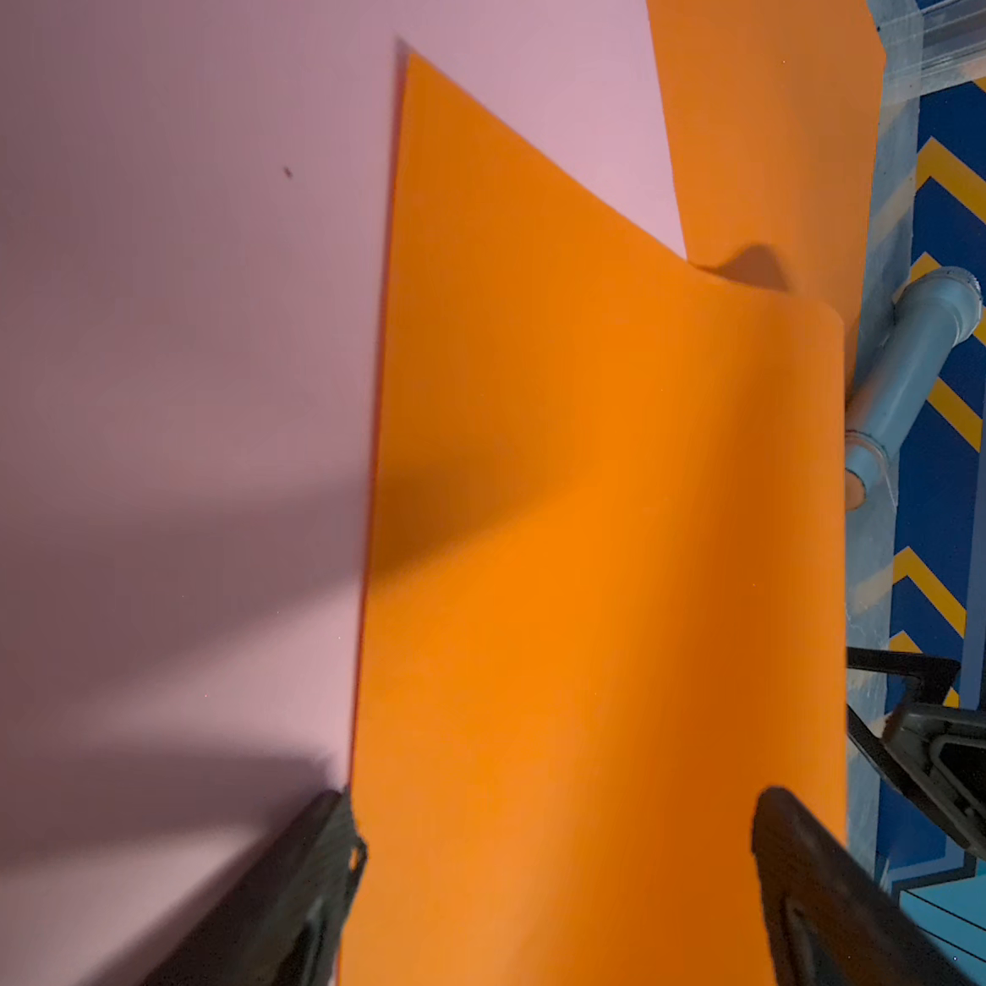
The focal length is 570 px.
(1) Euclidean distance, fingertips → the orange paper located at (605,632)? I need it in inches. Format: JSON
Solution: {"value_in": 2.1}
